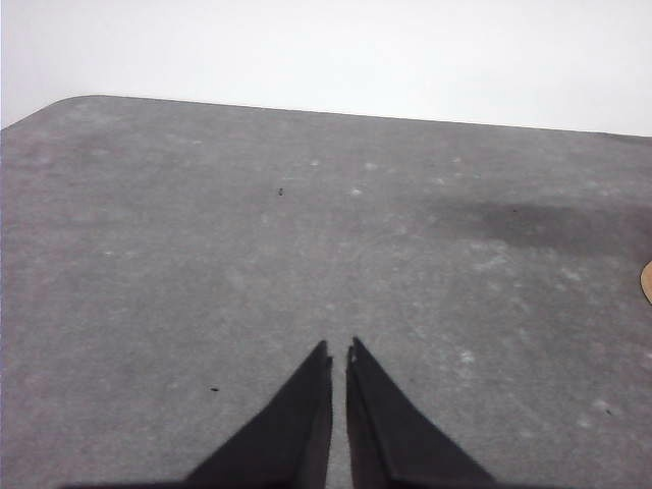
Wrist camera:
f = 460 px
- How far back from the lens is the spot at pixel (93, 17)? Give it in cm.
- 63.1 cm from the camera.
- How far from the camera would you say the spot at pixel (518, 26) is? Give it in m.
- 0.631 m.
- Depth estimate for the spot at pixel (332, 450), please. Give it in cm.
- 22.9 cm.
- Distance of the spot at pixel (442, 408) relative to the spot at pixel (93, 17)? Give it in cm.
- ~67.2 cm
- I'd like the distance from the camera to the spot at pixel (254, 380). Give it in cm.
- It's roughly 26.2 cm from the lens.
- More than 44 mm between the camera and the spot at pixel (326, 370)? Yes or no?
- yes
